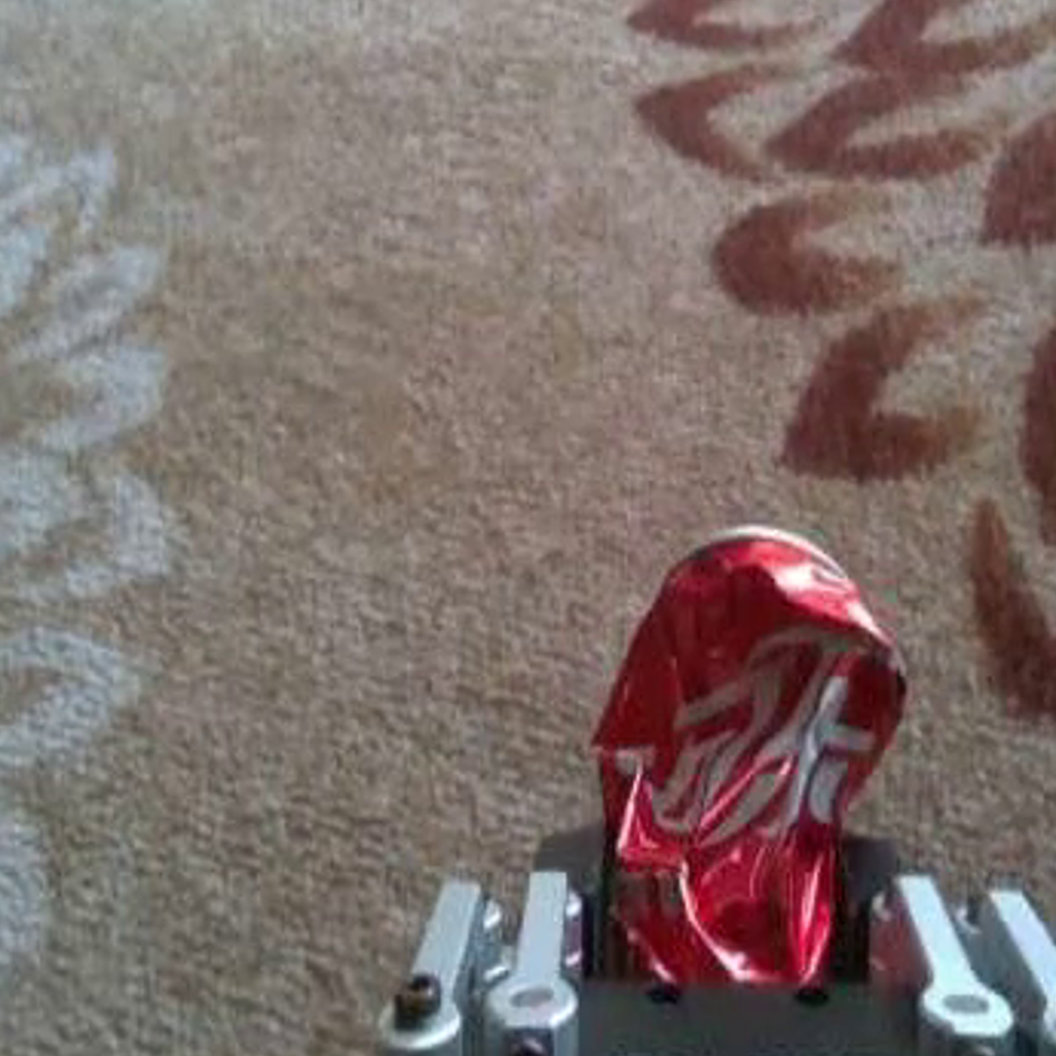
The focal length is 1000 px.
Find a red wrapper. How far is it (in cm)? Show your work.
Location: (742, 748)
Edges: (601, 722), (854, 795)
Apparent size = sqrt((854 - 601)^2 + (795 - 722)^2) = 263 px
Actual size ≈ 4.6 cm
Depth = focal length * actual size / apparent size = 1000 * 4.6 / 263 = 17.5 cm
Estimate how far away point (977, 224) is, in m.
0.31
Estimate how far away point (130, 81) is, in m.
0.40
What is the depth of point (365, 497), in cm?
28.2
